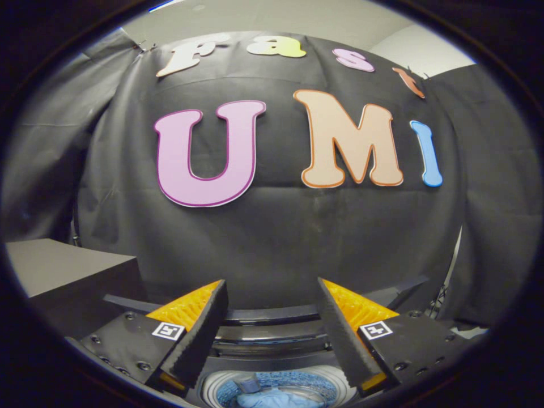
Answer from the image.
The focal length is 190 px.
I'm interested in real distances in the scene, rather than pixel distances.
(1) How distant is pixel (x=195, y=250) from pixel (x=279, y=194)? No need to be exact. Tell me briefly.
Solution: Around 0.24 m.
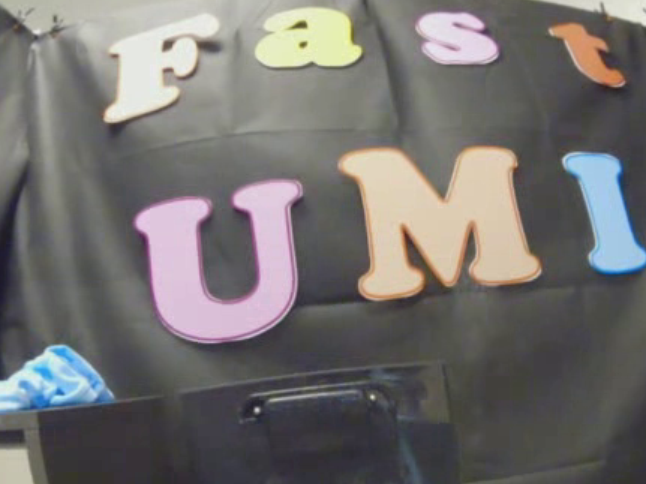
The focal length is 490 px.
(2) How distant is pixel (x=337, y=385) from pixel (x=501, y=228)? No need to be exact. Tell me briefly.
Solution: Around 0.46 m.
